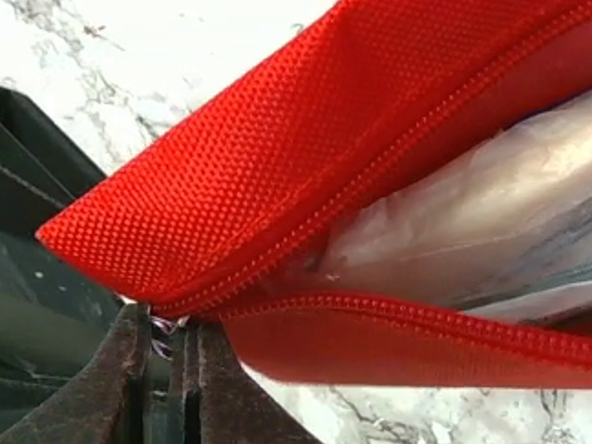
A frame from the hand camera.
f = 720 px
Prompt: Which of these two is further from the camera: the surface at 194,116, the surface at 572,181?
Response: The surface at 572,181.

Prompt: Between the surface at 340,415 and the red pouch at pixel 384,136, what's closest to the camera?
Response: The red pouch at pixel 384,136.

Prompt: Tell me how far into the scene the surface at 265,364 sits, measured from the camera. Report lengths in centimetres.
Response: 15.0 centimeters.

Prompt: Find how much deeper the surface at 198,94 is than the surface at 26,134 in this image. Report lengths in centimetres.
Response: 14.6 centimeters.

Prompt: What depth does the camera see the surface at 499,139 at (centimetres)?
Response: 14.0 centimeters.

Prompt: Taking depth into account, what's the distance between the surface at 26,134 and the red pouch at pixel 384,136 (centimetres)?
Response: 9.5 centimeters.

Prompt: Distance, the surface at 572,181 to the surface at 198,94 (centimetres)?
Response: 20.9 centimeters.

